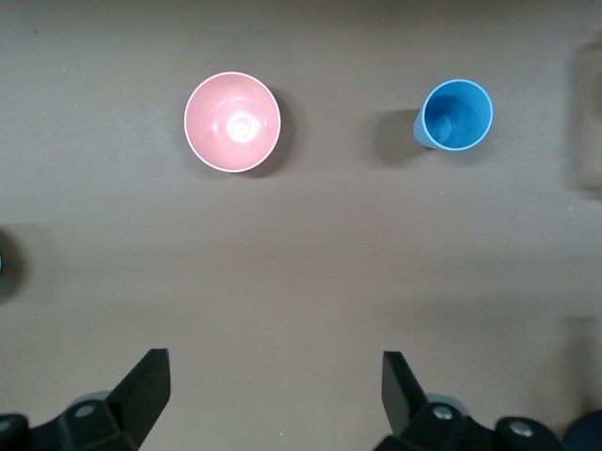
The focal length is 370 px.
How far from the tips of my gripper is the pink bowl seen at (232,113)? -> 447 mm
